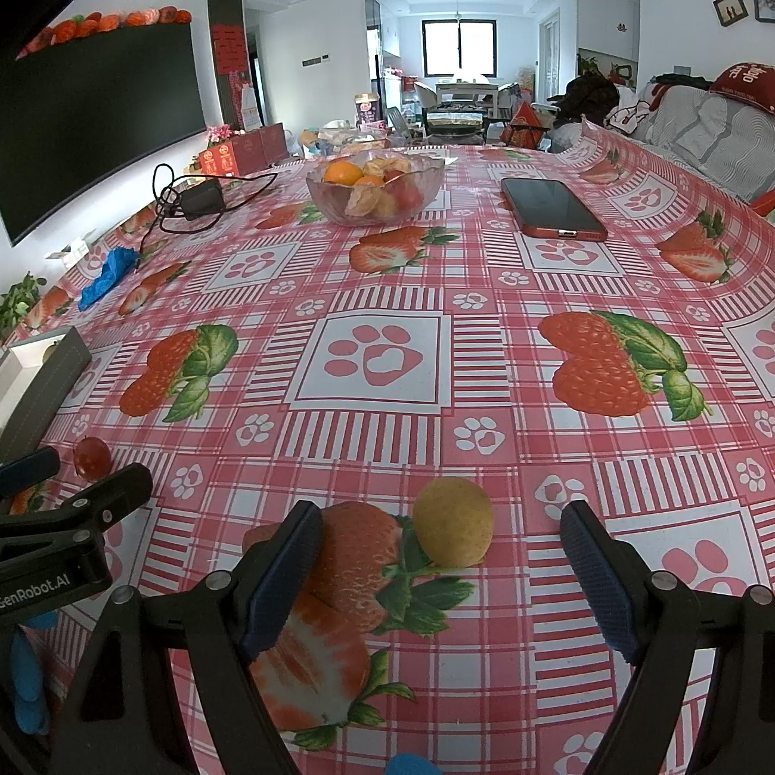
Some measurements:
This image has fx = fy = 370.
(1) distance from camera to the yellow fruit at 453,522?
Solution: 10.3 centimeters
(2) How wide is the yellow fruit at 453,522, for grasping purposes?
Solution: 2.5 centimeters
